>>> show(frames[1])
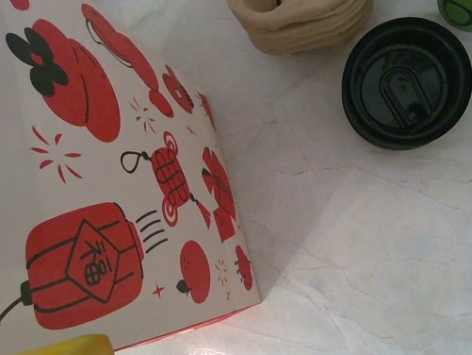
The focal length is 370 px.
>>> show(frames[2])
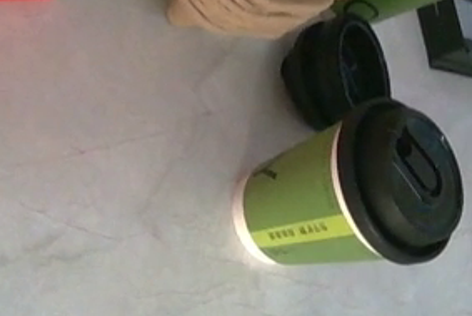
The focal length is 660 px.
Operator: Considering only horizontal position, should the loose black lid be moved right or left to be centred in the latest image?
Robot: left
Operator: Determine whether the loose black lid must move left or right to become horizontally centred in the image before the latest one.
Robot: left
